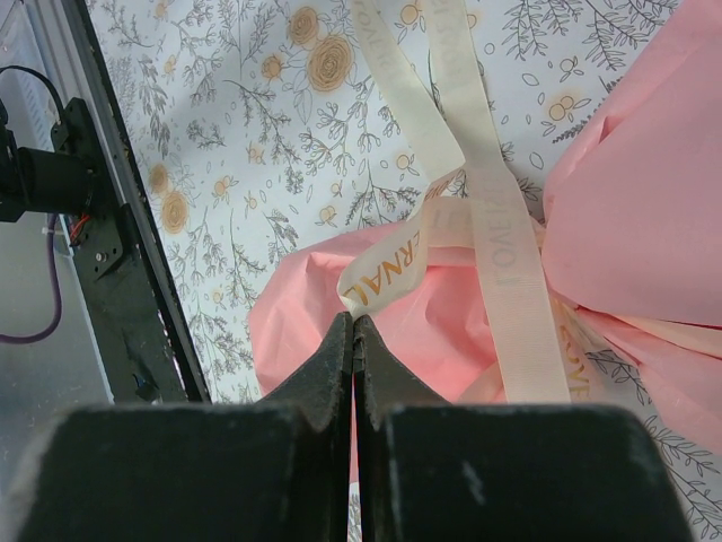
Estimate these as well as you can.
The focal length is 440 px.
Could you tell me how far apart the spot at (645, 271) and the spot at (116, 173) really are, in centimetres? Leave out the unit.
48.5
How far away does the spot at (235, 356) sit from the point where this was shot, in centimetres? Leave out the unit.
37.1
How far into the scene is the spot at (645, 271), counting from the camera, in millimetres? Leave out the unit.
127
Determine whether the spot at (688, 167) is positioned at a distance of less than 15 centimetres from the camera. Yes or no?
Yes
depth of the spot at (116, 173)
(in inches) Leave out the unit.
18.1
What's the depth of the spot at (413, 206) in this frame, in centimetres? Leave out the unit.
28.1
